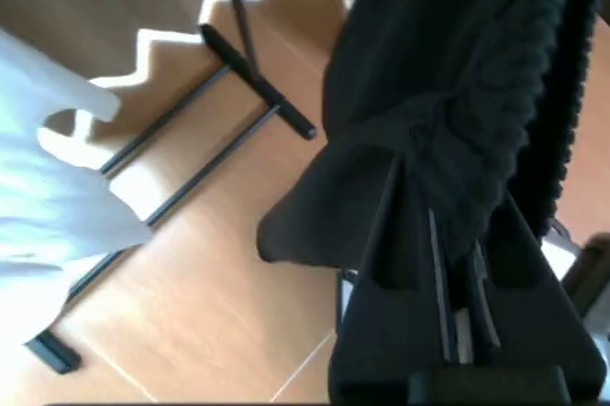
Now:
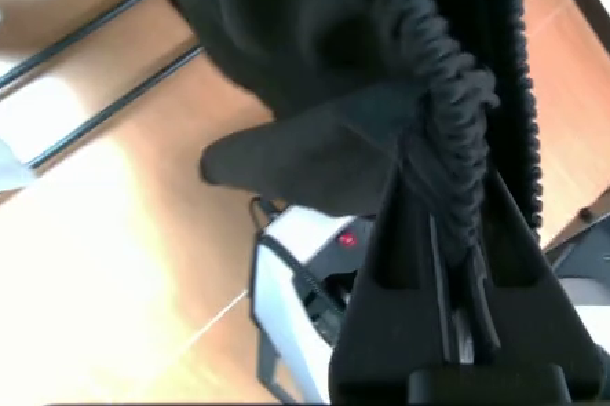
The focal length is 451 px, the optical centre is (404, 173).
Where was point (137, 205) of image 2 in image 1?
[226, 261]
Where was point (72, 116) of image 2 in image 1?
[167, 186]
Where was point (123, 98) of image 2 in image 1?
[209, 164]
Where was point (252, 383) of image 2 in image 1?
out of view
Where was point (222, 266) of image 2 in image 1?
[306, 311]
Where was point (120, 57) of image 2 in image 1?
[203, 130]
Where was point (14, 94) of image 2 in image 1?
[121, 172]
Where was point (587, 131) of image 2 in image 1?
out of view
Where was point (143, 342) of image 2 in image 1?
[241, 390]
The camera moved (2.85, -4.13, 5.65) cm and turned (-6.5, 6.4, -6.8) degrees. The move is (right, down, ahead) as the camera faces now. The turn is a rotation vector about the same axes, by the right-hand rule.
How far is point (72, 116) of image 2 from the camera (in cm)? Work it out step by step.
Same point in image 1: (167, 186)
Lens distortion: too large to triangulate
Estimated depth ≈ 97.9 cm
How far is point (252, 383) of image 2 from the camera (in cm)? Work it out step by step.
Same point in image 1: out of view, so can't triangulate
Estimated depth ≈ 111.2 cm
